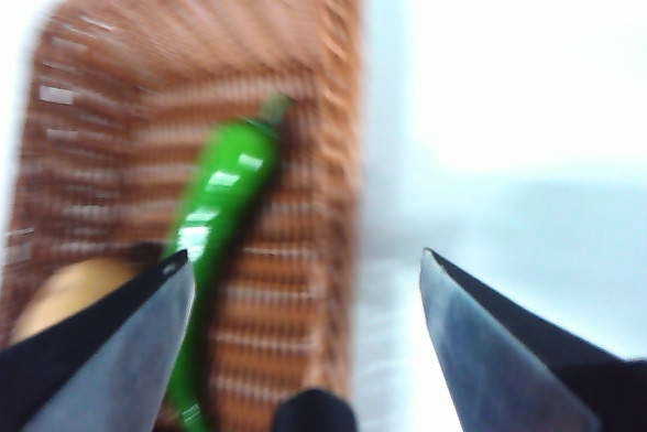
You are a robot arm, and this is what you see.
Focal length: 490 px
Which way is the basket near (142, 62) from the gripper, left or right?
left
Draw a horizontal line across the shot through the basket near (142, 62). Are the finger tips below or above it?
below
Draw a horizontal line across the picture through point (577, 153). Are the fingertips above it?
no
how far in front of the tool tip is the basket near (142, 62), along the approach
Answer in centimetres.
16.7
